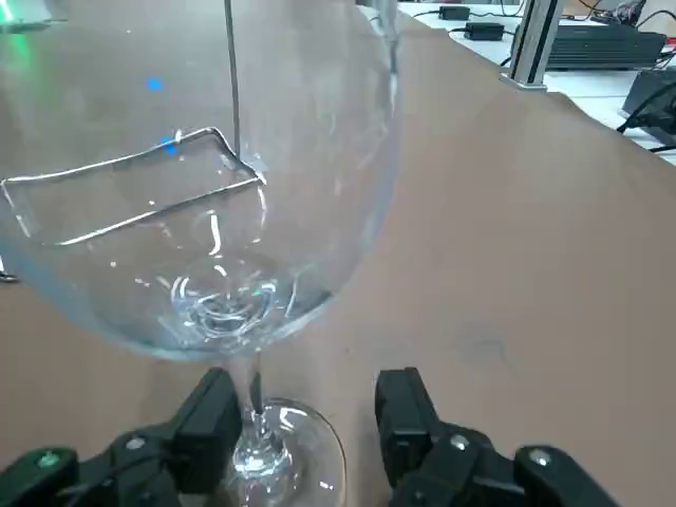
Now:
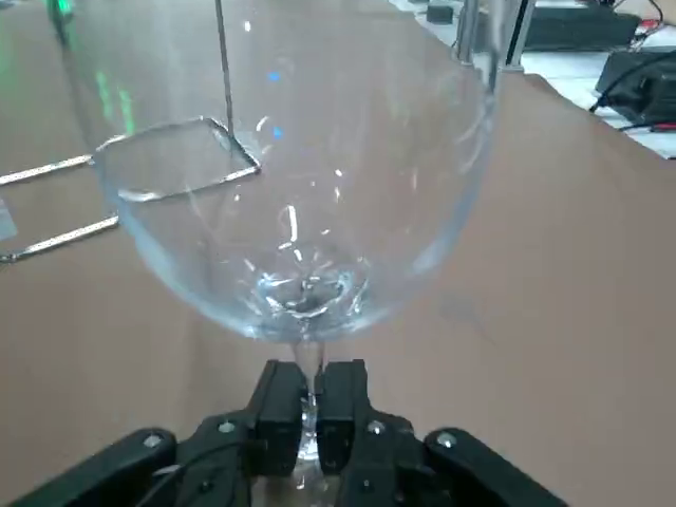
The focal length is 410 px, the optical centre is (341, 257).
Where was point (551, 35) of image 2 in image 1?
[574, 54]
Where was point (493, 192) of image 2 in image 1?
[519, 216]
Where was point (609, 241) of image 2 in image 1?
[647, 270]
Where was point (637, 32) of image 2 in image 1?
[663, 51]
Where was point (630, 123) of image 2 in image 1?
[661, 144]
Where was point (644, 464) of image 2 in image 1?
out of view
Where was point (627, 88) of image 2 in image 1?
[658, 108]
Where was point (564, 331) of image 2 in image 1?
[602, 371]
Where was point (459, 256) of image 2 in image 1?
[485, 284]
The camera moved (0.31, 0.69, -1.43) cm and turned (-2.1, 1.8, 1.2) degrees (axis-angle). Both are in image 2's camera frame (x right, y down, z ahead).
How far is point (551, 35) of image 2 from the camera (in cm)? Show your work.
In image 1: (574, 54)
Lens distortion: small
Corrected for the turn = (574, 54) rotated by (2.1, -1.8, -1.2) degrees = (557, 34)
Parallax in x = 557 − 551 = 6 px, too small to triangulate
Depth ≈ 75.1 cm
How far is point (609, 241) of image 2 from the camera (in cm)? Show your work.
In image 1: (647, 270)
Lens distortion: small
Corrected for the turn = (647, 270) rotated by (2.1, -1.8, -1.2) degrees = (627, 249)
Parallax in x = 627 − 609 = 18 px
Pixels from centre = 627 − 341 = 286 px
Depth = (focal length × move right − pixels from centre × move ahead) ÷ parallax = (410 × 0.31 − 286 × (-1.43)) ÷ 18 = (127.1 − (-408.98)) ÷ 18 = 536.08 ÷ 18 = 29.8 cm
